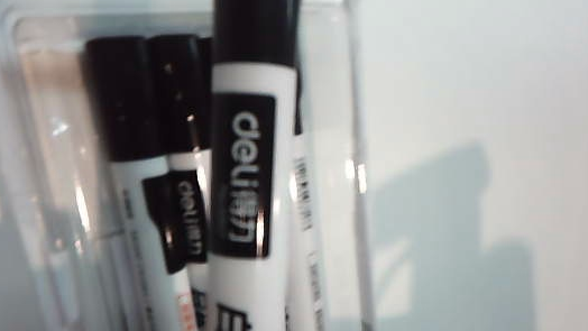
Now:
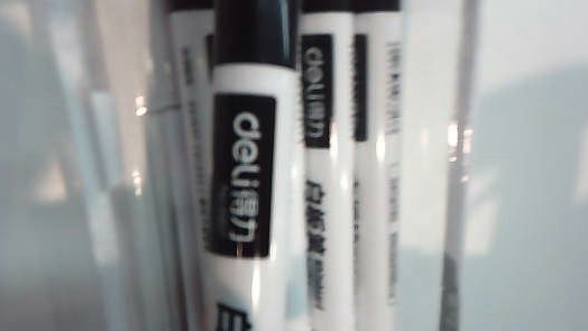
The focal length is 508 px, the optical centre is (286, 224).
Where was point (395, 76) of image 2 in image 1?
[304, 184]
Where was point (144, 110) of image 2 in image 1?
[92, 234]
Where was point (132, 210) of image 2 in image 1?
[87, 321]
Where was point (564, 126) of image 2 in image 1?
[460, 191]
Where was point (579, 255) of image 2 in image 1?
[490, 296]
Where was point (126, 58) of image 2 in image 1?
[73, 198]
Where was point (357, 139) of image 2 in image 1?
hidden
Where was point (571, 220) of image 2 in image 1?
[478, 268]
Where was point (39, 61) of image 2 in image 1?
out of view
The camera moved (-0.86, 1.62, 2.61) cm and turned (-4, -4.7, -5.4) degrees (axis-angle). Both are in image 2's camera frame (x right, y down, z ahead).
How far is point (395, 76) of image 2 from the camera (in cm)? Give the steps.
Same point in image 1: (304, 184)
Lens distortion: small
Corrected for the turn = (304, 184) rotated by (4, 4.7, 5.4) degrees = (352, 152)
Disparity in y = 152 - 76 = 76 px
Pixels from centre = 152 - 224 = -72 px
Depth = (focal length * move down - pixels from centre * move ahead) / disparity = (508 * 1.62 - (-72) * 2.61) / 76 = (822.96 - (-187.92)) / 76 = 1010.88 / 76 = 13.3 cm
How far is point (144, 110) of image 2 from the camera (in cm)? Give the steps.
Same point in image 1: (92, 234)
Lens distortion: small
Corrected for the turn = (92, 234) rotated by (4, 4.7, 5.4) degrees = (140, 183)
Disparity in y = 183 - 110 = 73 px
Pixels from centre = 183 - 224 = -41 px
Depth = (focal length * move down - pixels from centre * move ahead) / disparity = (508 * 1.62 - (-41) * 2.61) / 73 = (822.96 - (-107.01)) / 73 = 929.97 / 73 = 12.7 cm
